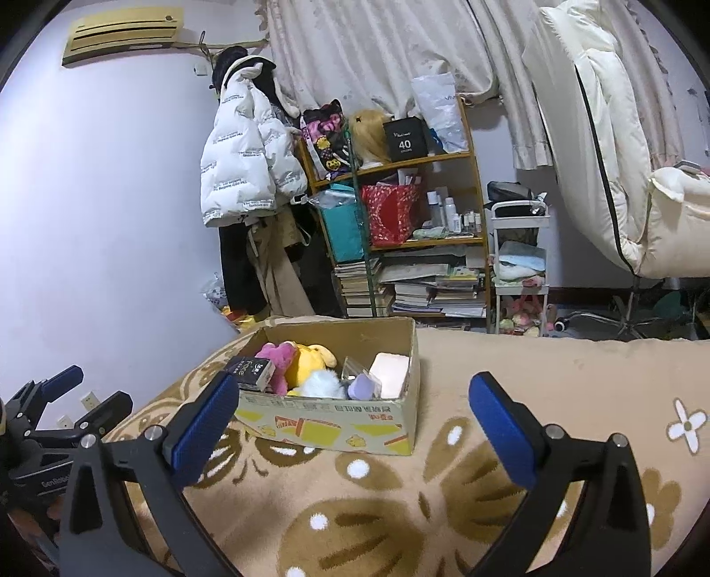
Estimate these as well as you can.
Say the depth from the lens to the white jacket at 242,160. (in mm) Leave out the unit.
873

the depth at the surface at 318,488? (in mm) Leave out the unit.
265

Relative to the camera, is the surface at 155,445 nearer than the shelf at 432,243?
Yes.

